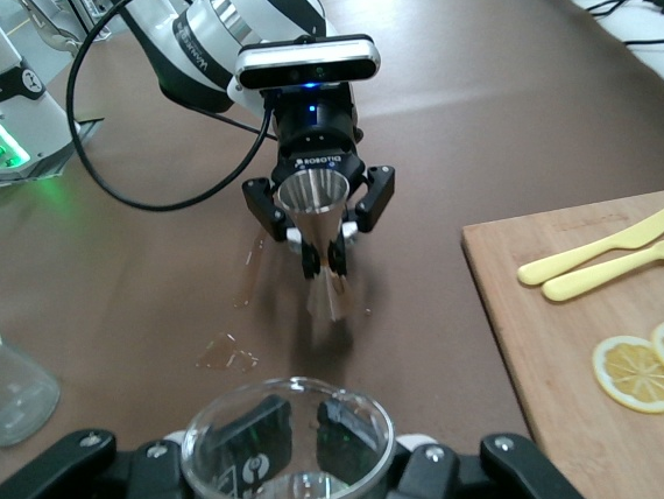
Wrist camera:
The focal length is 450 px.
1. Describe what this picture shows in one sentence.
A robot arm grips a shiny metal jigger above a brown surface with some spilled liquid, while another gripper in the foreground holds a clear container, and a wooden board with yellow knives and lemon slices sits to the right.
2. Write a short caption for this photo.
Robot grippers at work beside a board of sliced citrus.
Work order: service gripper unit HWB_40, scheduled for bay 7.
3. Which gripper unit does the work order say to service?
The work order says to service gripper unit HWB_40.
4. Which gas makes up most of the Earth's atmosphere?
Nitrogen makes up most of the Earth's atmosphere.
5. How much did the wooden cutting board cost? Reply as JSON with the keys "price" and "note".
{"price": null, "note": "The photo can't tell what the cutting board cost."}
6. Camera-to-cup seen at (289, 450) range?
13 cm
